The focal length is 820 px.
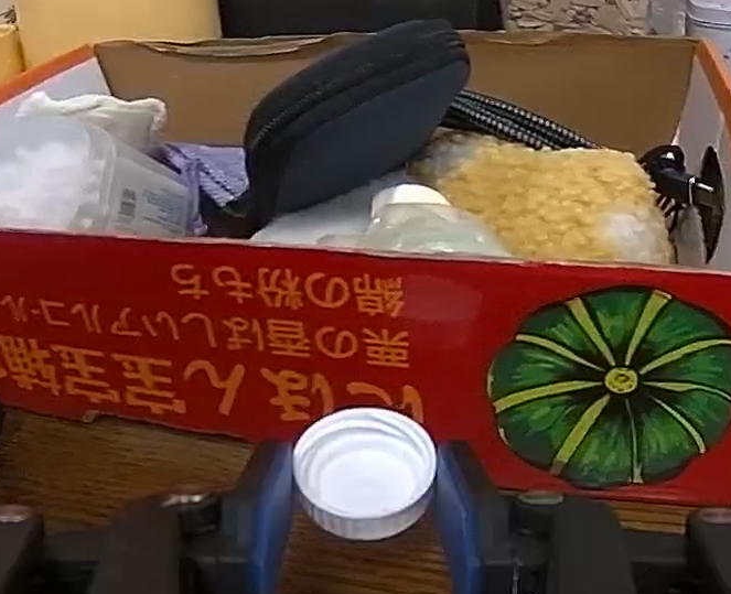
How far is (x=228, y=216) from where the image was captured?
1.027 ft

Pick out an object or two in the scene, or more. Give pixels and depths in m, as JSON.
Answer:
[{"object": "white cap", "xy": [365, 472], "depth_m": 0.143}]

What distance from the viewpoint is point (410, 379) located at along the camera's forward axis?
19.5cm

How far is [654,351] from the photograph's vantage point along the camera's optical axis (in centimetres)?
17.2

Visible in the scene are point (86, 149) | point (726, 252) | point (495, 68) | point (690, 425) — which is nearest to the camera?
point (690, 425)

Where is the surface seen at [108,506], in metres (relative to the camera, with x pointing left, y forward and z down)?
(0.071, 0.214, 0.058)

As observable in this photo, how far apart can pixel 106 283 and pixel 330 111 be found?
76mm

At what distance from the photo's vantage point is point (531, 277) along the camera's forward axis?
17.1 cm

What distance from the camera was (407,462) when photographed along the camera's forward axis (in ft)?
0.47

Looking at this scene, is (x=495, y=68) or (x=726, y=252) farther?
(x=495, y=68)

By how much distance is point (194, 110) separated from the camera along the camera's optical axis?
17.06 inches

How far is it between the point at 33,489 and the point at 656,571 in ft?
0.61

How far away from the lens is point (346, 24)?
565 mm

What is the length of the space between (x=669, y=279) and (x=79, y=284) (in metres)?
0.15

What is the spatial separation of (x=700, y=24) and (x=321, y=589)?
17.16 inches

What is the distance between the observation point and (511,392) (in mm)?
189

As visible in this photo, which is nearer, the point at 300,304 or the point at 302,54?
the point at 300,304

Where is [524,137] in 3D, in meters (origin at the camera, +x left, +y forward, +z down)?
(-0.052, 0.263, -0.052)
